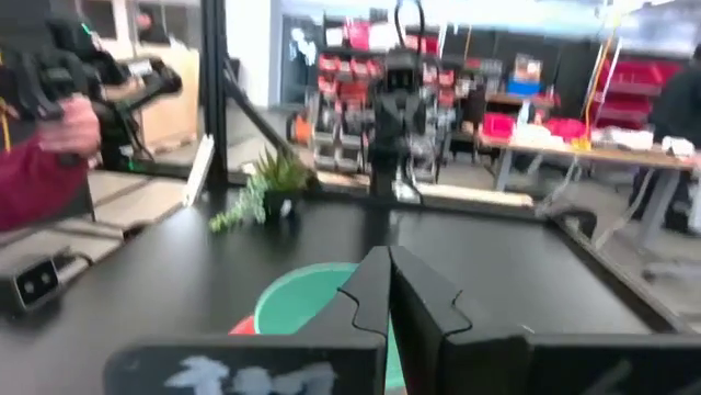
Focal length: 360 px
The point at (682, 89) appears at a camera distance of 2713 millimetres.
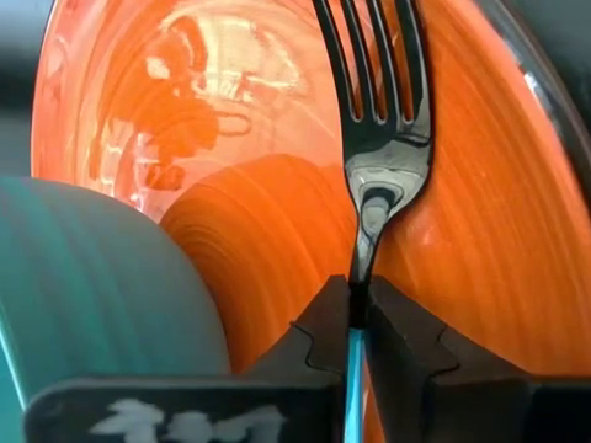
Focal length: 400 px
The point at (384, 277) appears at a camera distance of 101 millimetres.
